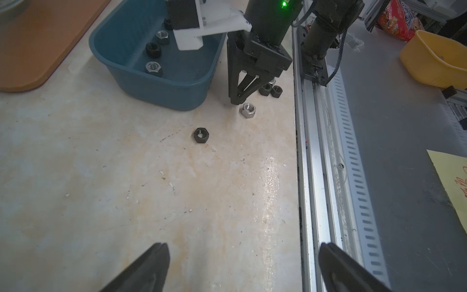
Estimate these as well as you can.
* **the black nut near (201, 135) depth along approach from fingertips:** 0.180 m
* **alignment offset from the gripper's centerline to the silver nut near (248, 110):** 0.017 m right, 0.021 m up
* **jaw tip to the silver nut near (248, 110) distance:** 0.238 m
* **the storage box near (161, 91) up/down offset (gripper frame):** 0.058 m up
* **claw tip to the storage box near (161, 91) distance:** 0.224 m
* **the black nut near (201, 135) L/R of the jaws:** Left
